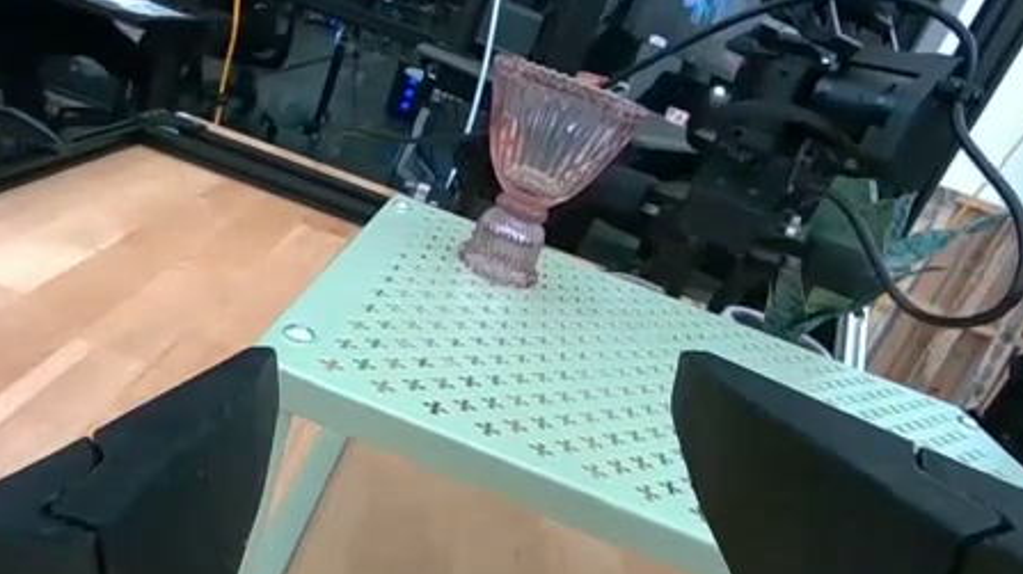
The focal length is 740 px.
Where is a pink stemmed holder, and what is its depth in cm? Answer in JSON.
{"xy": [564, 126], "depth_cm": 29.3}
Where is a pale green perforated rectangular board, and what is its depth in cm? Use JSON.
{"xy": [502, 380], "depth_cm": 24.0}
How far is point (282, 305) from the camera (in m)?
0.547
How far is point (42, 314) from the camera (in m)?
0.430
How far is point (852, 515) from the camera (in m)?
0.069
